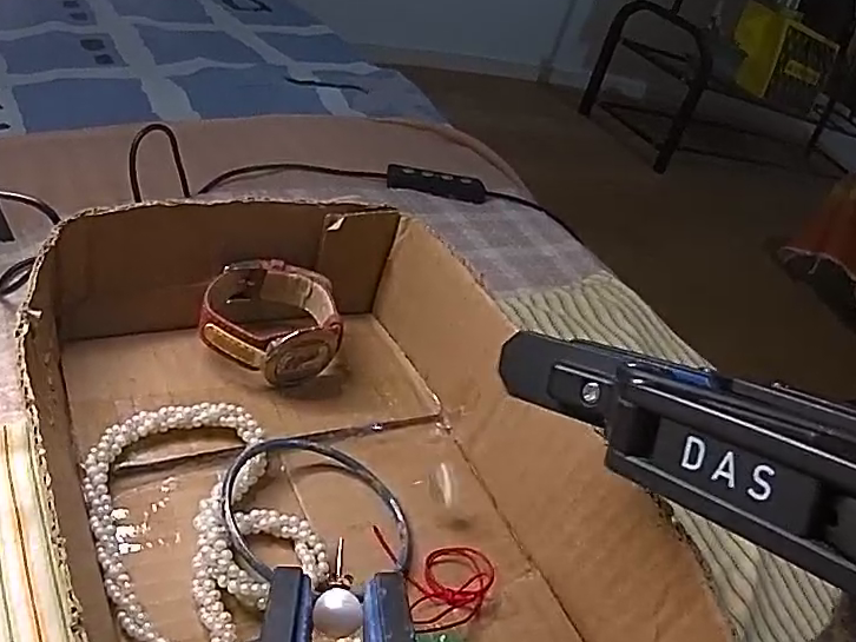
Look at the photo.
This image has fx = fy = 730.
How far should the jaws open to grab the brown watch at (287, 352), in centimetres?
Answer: Just about 6.4 centimetres.
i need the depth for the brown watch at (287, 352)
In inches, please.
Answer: Estimated at 11.6 inches.
